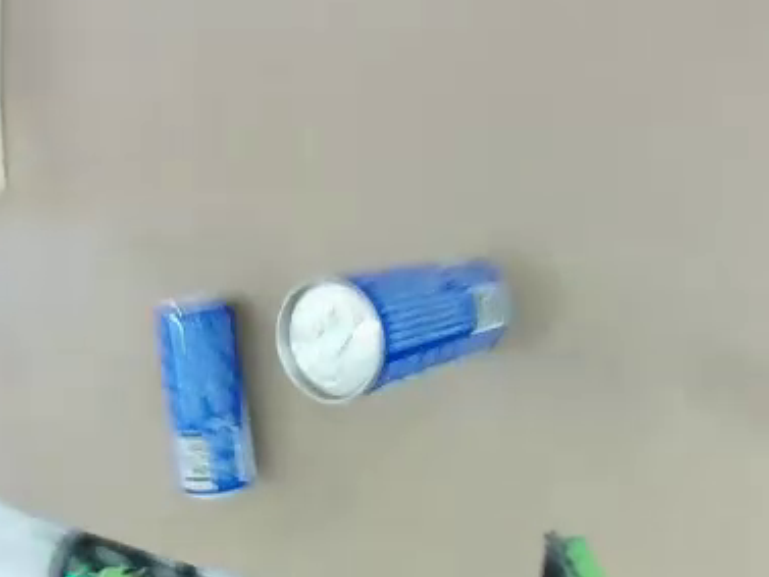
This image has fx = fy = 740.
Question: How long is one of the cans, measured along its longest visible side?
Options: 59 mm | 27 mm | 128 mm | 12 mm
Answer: 128 mm

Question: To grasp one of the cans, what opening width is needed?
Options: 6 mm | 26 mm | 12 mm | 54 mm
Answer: 54 mm

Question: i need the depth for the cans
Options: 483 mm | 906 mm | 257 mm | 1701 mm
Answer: 483 mm

